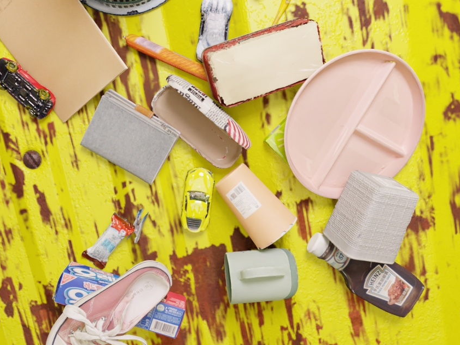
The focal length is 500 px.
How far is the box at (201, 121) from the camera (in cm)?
75.6
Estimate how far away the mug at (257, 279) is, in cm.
78.4
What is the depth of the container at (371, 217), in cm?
76.3
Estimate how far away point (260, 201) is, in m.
0.747
